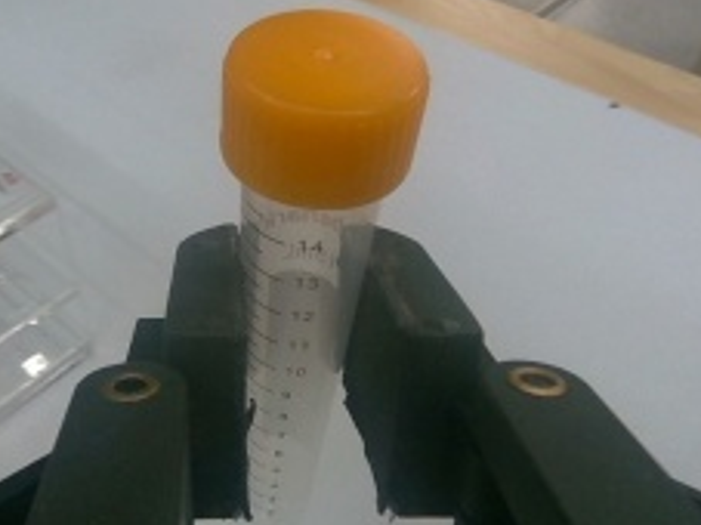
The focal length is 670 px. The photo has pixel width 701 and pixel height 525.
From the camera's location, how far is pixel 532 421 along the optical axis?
69 millimetres

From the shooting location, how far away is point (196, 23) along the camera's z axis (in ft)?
1.24

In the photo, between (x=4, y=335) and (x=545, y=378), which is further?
(x=4, y=335)

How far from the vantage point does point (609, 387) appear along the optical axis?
0.24 m

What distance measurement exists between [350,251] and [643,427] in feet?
0.65

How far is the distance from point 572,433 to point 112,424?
1.74 inches

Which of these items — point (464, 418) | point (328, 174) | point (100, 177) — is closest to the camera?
point (328, 174)

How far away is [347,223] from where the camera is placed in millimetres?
66

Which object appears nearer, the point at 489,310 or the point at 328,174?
the point at 328,174

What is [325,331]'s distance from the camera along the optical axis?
3.09 inches

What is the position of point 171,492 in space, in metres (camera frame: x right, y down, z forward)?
(-0.015, 0.019, 0.055)

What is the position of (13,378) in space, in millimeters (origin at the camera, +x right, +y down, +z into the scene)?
(-111, 38, 207)

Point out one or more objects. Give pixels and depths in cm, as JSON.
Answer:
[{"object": "orange cap", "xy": [325, 121], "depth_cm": 5.4}]

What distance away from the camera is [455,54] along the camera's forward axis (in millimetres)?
385

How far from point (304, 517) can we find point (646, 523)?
15.3 cm

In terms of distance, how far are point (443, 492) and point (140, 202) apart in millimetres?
222

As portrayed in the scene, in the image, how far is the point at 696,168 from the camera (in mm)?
339

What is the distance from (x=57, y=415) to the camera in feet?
0.66
